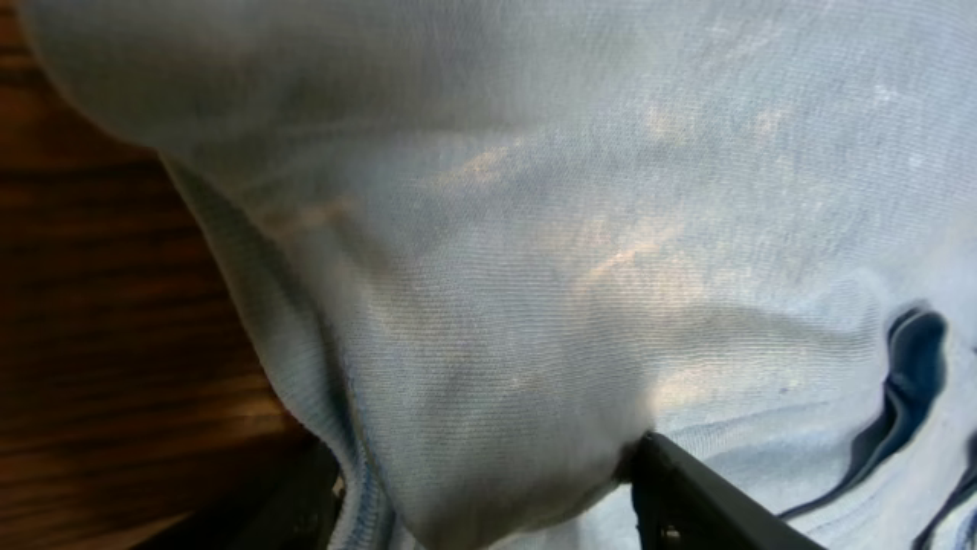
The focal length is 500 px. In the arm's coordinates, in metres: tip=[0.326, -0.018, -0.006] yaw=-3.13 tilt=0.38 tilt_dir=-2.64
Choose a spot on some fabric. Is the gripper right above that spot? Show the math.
Fabric: at (585, 219)
Where the gripper would land: (486, 451)
Error right in the picture ≈ 0.017 m
Error up in the picture ≈ 0.044 m
Picture right, in the arm's axes = (cos(yaw), sin(yaw)) = (cos(-3.13), sin(-3.13)) = (-1.000, -0.012)
Picture up, in the arm's axes = (-sin(yaw), cos(yaw)) = (0.012, -1.000)
Move = error right · picture right + error up · picture up = 0.017 · (-1.000, -0.012) + 0.044 · (0.012, -1.000) = (-0.016, -0.044) m
New position = tip + move = (0.326, -0.018) + (-0.016, -0.044) = (0.310, -0.062) m
Length of the move = √((-0.016)² + (-0.044)²) = 0.047 m
Lined up (within 0.02 m)? 0.047 ≥ 0.02, so no
